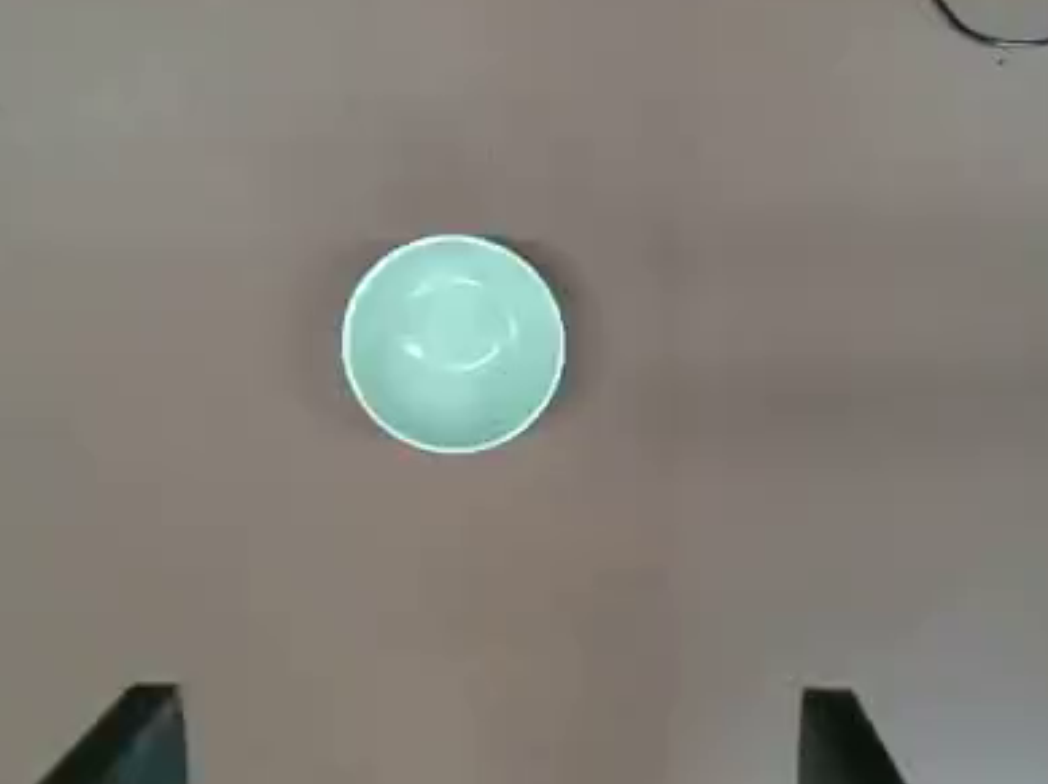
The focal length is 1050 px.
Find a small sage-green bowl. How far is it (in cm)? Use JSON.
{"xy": [456, 338], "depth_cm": 59.9}
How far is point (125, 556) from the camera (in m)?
0.638
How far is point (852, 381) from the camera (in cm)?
63.4
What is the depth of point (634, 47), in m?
0.591
